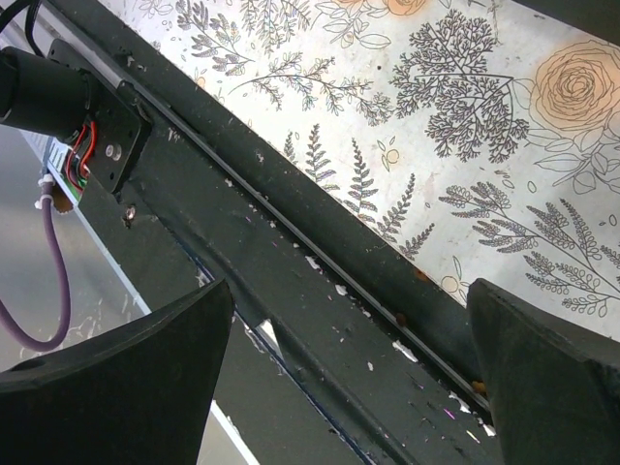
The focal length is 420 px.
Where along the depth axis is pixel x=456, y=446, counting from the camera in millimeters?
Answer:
187 mm
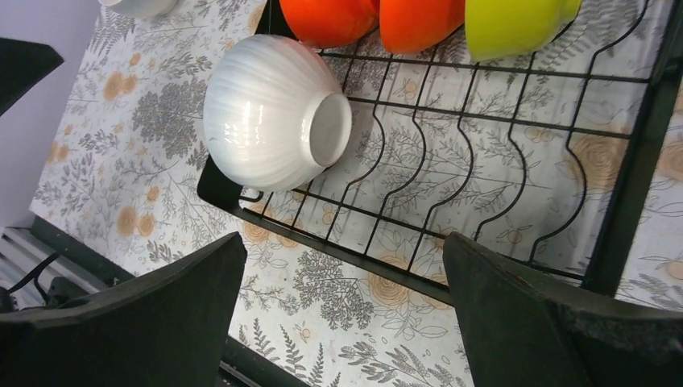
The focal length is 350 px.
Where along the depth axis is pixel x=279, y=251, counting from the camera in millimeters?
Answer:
331 mm
